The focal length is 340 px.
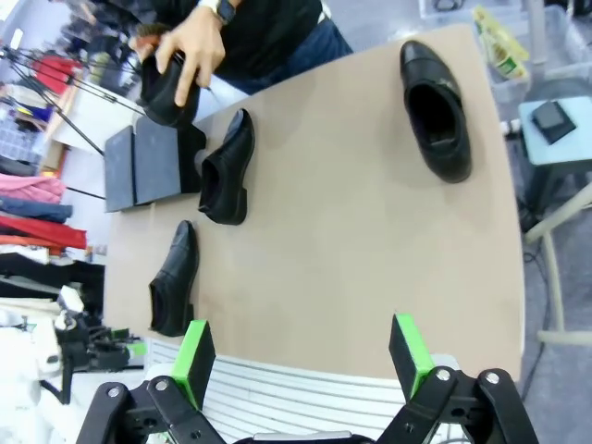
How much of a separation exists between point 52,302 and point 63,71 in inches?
113.22

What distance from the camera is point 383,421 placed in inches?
22.55

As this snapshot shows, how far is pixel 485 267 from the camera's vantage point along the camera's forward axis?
0.414 metres

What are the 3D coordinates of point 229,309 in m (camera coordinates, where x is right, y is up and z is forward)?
(-0.141, -0.166, 0.674)

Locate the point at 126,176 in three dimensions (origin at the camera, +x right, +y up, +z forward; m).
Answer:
(-0.508, 0.157, 0.899)

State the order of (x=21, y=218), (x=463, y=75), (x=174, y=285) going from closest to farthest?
(x=463, y=75) < (x=174, y=285) < (x=21, y=218)

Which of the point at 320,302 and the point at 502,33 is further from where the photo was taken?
the point at 502,33

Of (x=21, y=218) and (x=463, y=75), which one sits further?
(x=21, y=218)

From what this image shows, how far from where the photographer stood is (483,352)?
39.0 cm

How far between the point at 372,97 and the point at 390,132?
85 mm

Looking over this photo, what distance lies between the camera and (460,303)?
0.425 m

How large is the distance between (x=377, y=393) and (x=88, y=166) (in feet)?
16.404

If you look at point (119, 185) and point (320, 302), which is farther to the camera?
point (119, 185)

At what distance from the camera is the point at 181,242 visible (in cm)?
74.0

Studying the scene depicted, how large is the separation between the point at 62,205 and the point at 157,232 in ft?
4.711

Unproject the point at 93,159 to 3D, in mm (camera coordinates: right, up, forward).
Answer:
(-2885, 986, 4083)

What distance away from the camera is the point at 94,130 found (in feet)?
9.765

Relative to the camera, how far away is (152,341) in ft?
3.465

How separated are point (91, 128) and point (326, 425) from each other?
3.512 m

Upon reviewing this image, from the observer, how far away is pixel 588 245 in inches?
37.44

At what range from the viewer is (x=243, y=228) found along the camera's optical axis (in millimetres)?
692

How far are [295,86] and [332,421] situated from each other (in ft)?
2.365

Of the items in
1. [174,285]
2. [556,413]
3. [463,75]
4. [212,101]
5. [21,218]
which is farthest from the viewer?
[212,101]
